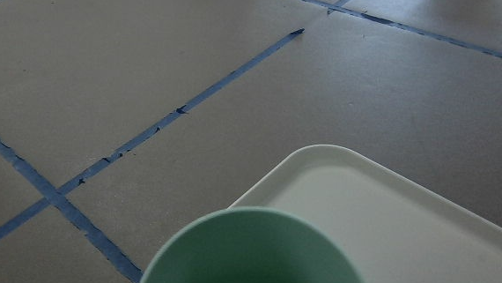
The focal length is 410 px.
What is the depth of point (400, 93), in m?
0.365
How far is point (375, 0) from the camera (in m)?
0.514
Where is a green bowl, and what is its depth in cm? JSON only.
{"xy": [247, 268], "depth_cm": 20.5}
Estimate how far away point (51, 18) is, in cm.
52.8
